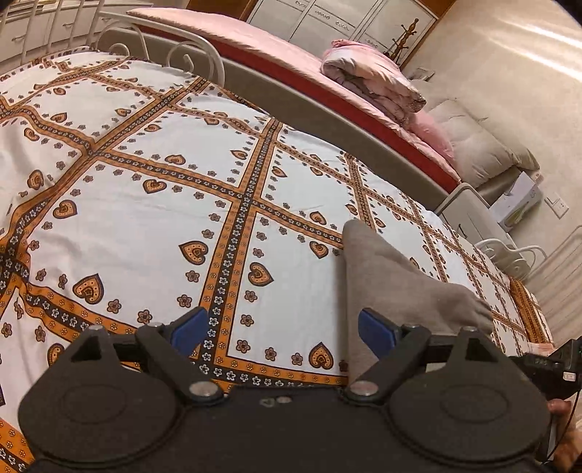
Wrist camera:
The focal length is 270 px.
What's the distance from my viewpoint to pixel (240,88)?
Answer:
approx. 86.3 centimetres
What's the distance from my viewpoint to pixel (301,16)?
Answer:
approx. 241.6 centimetres
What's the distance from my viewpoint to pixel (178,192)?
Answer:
approx. 24.6 centimetres
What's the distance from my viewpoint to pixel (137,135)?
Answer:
approx. 27.7 centimetres
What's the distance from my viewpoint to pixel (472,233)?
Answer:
approx. 96.3 centimetres
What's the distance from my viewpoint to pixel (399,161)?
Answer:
approx. 103.9 centimetres
